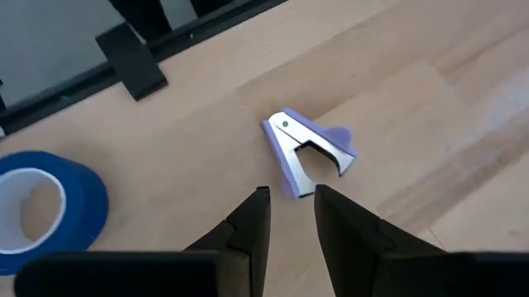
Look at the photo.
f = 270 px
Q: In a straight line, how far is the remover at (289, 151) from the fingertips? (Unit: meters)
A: About 0.047 metres.
